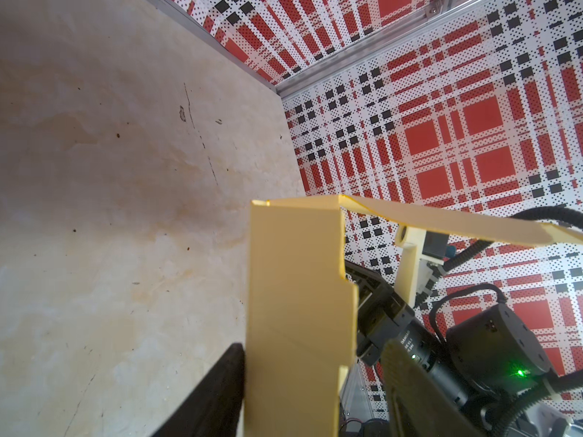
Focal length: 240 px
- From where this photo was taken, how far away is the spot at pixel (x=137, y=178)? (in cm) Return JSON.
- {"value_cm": 28.2}
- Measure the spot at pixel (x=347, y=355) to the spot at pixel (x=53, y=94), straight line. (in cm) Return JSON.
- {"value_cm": 30.9}
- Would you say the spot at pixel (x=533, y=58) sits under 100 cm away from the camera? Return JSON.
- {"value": true}
